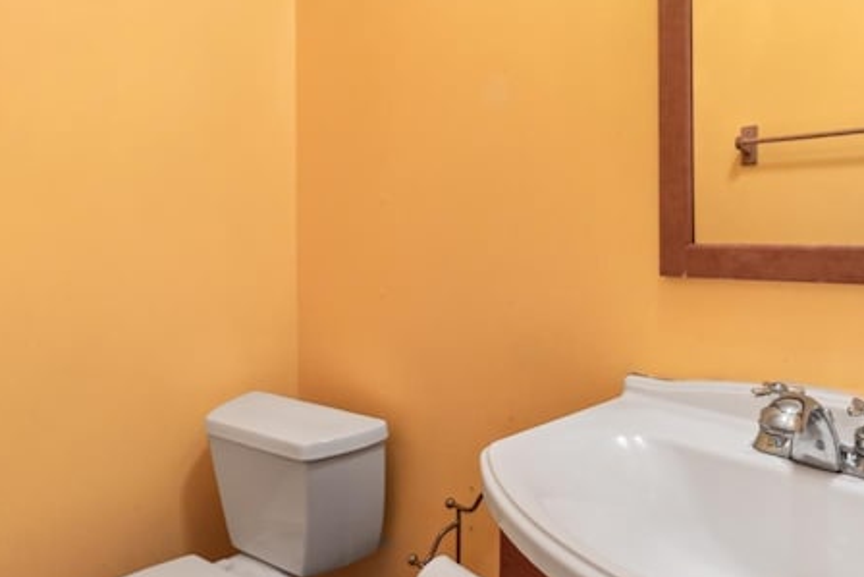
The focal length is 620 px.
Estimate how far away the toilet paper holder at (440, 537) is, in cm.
121.5
